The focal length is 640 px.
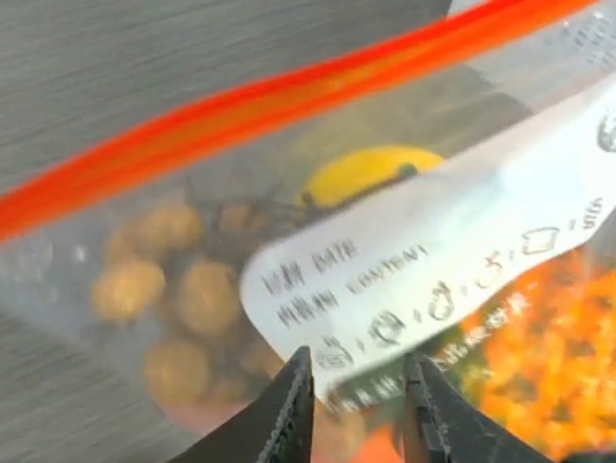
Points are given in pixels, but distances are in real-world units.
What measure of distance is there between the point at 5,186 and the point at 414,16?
1.025 ft

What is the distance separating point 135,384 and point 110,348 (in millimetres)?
26

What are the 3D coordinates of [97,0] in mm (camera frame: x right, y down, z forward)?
(-131, -145, 429)

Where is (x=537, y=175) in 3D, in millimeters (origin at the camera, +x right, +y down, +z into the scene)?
(59, -14, 160)

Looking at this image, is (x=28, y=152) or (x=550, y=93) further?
(x=28, y=152)

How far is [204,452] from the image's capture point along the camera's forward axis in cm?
8.7

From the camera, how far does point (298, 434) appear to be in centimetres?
9.7

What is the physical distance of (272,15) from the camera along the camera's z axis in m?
0.463

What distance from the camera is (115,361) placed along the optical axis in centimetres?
36.8

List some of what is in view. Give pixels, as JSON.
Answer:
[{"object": "fake food", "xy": [571, 348]}, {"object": "zip-top bag", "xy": [426, 274]}]

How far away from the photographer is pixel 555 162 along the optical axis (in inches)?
6.21

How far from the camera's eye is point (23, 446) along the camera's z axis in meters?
0.351

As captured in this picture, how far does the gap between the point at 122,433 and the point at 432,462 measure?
1.043ft

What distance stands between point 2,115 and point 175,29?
12.0 cm

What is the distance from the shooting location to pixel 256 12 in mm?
459

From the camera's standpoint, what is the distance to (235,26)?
45.2cm

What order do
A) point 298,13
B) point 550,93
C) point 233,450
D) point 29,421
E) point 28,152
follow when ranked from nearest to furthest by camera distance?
1. point 233,450
2. point 550,93
3. point 29,421
4. point 28,152
5. point 298,13

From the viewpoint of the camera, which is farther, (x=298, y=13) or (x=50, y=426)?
(x=298, y=13)
